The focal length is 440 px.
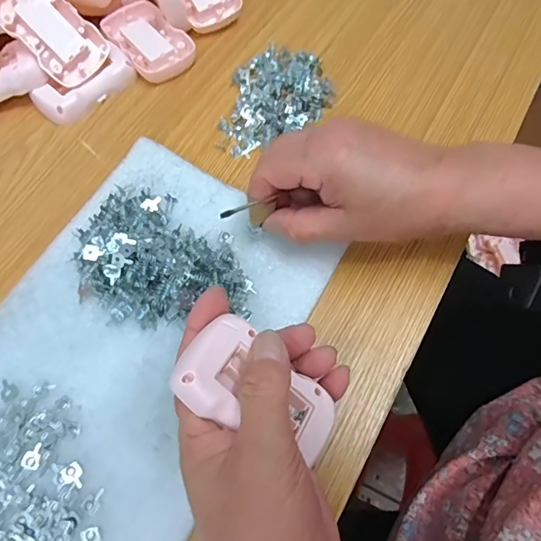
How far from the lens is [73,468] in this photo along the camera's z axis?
259 mm

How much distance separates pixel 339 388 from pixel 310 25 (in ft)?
1.158

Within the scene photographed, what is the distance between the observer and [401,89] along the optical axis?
0.402 meters

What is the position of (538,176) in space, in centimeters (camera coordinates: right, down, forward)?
(15.3, -5.4, 25.3)

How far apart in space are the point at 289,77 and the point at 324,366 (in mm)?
267

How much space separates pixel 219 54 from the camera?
0.415 metres

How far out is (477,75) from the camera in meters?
0.409

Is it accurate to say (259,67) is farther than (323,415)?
Yes

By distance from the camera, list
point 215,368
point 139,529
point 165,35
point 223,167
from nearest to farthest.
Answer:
point 215,368, point 139,529, point 223,167, point 165,35

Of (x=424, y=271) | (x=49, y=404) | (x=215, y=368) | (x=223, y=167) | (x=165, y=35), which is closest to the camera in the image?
(x=215, y=368)

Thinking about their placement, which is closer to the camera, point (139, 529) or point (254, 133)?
point (139, 529)

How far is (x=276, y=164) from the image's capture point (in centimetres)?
27.0

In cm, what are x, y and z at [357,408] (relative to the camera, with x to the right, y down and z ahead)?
(5.5, 8.8, 28.1)

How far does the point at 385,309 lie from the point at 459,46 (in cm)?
28.8

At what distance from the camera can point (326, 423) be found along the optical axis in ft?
0.769

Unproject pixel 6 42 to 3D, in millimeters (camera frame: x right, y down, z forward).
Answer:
(-226, -195, 380)

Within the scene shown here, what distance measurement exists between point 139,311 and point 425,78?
0.328m

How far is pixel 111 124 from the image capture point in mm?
376

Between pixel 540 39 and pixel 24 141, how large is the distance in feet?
1.579

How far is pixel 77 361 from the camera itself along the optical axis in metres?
0.286

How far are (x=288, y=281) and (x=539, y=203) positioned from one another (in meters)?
0.157

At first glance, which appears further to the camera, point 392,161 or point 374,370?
point 374,370

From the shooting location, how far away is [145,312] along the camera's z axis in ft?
0.946
